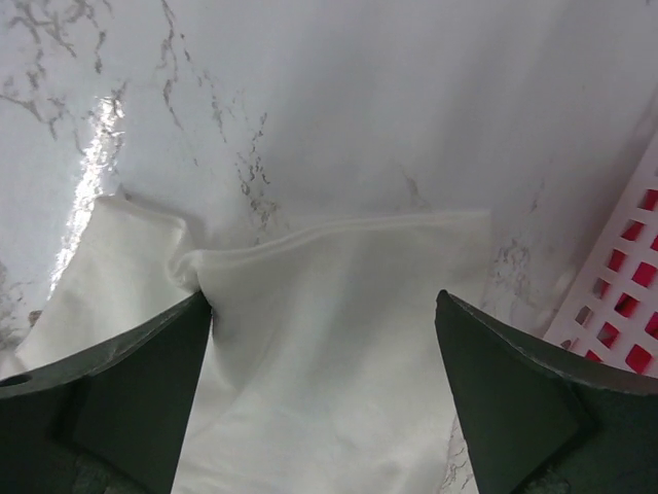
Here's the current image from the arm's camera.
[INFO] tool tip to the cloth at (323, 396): 2.0 in.
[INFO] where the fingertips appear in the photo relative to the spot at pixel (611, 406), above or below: Above.
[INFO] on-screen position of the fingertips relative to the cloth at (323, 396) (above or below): Above.
